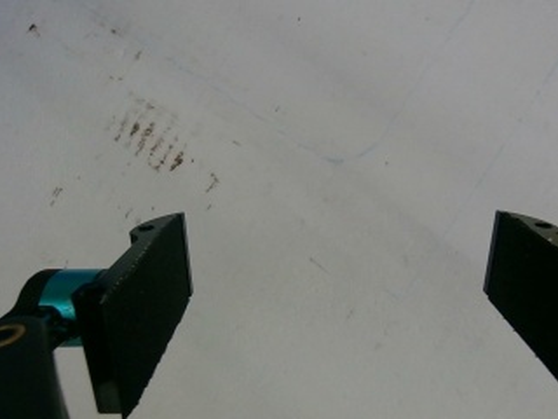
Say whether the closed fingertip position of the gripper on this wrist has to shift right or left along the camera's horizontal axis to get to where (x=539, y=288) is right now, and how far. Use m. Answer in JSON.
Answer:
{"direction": "right", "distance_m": 0.044}

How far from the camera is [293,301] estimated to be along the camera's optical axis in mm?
264

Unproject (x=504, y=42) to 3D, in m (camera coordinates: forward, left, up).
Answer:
(0.254, -0.157, 0.116)

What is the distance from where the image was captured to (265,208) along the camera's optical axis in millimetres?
275

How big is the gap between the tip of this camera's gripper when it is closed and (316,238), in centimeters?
15.5

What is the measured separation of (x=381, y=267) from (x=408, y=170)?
70 millimetres

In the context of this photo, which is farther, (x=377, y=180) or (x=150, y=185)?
(x=150, y=185)

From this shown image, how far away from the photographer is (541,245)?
81 mm

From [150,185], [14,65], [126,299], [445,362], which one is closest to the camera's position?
[126,299]

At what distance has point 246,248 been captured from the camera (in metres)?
0.275

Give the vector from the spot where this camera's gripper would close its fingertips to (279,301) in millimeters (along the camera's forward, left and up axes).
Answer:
(154, 14, -58)

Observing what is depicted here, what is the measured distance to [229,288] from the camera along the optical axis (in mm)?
274

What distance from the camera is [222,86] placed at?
11.45 inches

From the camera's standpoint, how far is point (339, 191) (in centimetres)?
26.6

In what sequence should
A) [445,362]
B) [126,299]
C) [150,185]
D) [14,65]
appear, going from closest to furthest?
[126,299]
[445,362]
[150,185]
[14,65]

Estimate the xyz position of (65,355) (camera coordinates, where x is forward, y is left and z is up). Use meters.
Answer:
(0.294, 0.162, -0.110)

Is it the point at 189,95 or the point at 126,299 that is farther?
the point at 189,95

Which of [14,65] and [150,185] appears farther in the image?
[14,65]

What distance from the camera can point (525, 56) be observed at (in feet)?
0.820

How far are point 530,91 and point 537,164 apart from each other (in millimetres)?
51

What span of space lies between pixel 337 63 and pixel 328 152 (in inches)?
2.63

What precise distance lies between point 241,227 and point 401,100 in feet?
0.479

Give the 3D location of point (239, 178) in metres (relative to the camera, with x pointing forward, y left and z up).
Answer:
(0.281, 0.028, 0.022)

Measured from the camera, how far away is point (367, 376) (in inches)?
9.83

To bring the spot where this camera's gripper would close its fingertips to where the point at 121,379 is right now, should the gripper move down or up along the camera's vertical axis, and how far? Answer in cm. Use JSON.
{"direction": "down", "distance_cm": 2.4}

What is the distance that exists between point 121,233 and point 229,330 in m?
0.111

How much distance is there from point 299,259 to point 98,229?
15.8 cm
